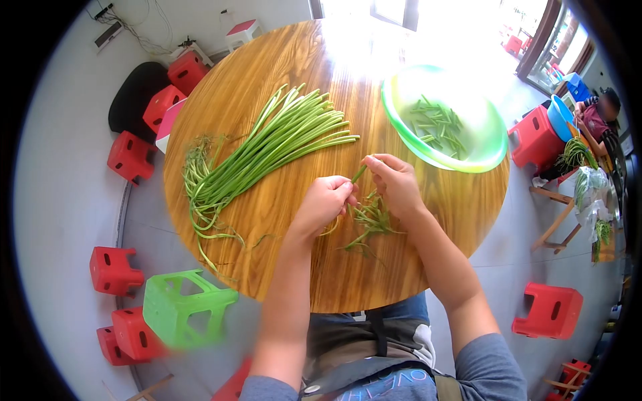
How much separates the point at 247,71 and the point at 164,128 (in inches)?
29.99

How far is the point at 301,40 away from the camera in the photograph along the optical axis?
1.877 ft

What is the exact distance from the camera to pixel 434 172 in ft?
1.26

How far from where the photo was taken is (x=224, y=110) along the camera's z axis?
497mm

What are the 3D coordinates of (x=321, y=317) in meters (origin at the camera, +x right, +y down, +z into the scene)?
(-0.015, 0.303, 0.502)

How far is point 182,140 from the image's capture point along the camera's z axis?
0.49 m

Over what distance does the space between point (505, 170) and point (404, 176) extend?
0.35m

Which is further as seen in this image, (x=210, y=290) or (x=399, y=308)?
(x=210, y=290)

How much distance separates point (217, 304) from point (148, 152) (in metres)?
1.39

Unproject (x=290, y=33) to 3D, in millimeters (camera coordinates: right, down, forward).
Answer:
(-148, -705, 603)

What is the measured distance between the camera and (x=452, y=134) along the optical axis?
0.40 metres

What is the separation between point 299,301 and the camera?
0.926 ft

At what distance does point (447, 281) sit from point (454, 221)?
5.41 inches

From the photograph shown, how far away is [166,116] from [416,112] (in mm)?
1342

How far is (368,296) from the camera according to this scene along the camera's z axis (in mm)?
336

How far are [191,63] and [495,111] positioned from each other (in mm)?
2091

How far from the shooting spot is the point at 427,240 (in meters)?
0.29

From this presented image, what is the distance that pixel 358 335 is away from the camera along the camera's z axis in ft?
1.42

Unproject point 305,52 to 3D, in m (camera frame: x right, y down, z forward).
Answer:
(-0.070, -0.513, 0.541)
